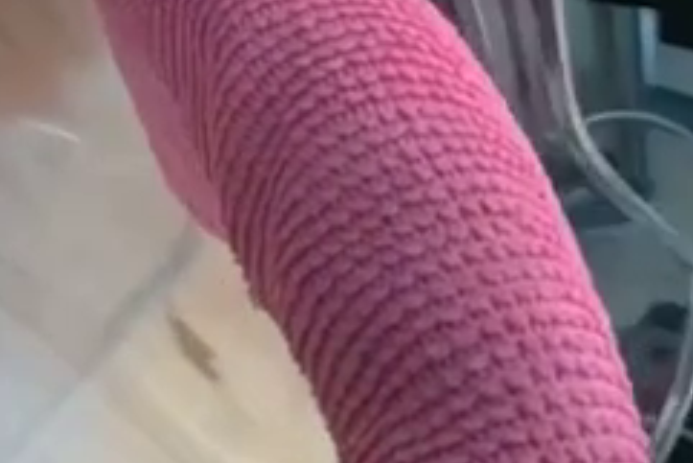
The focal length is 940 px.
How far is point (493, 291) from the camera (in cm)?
6.9
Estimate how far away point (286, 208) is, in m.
0.075
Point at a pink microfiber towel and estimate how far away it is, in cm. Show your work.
Position in the image: (340, 142)
Edges: (276, 318), (544, 178)
Size in the image = √((544 − 276)² + (318 − 178)²) = 302 px
True size ≈ 2.5 cm
Distance from the camera = focal length × true size / size in the image = 940 × 2.5 / 302 = 7.8 cm
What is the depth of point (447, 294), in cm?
6.9
